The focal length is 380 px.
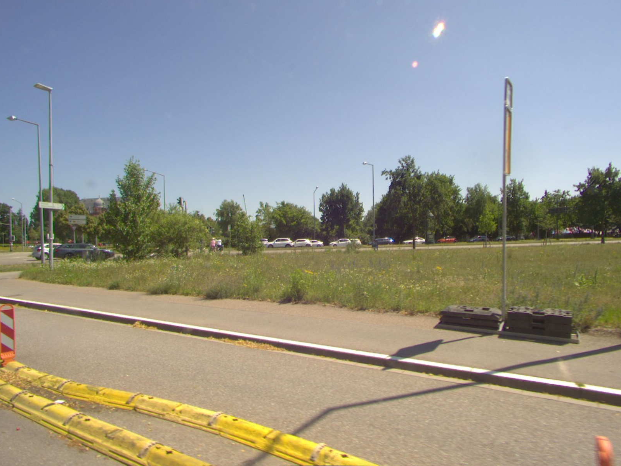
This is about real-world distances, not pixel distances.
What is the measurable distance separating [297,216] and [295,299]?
57.7m

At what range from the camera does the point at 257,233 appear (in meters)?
31.5

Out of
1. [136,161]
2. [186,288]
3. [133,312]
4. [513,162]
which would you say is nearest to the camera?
[513,162]

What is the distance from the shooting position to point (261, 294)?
9.04 meters

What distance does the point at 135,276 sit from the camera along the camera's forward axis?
12491 millimetres

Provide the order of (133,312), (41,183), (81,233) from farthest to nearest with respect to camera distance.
(81,233) > (41,183) > (133,312)

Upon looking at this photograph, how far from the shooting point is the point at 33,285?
44.0 feet

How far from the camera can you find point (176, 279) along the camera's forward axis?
10845mm

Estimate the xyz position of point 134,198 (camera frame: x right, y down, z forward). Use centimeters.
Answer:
(-1078, -204, 2383)

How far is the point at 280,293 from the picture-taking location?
29.4ft

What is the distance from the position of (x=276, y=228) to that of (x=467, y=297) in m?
67.0

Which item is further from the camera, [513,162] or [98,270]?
[98,270]

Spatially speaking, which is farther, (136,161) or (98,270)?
(136,161)

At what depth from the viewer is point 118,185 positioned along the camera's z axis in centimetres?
2372

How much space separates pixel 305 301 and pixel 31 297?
7848 millimetres

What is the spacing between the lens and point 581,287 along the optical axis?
8.90 meters

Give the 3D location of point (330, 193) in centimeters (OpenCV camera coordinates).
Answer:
(381, -712, 7228)

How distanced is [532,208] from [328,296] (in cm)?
8159

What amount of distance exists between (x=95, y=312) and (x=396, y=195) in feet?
130

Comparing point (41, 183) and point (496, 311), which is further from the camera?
point (41, 183)

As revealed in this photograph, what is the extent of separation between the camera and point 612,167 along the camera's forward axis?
4956 cm

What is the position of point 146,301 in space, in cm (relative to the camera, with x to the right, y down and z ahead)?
(-396, 159, 938)

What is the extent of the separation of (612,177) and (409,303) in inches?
2287
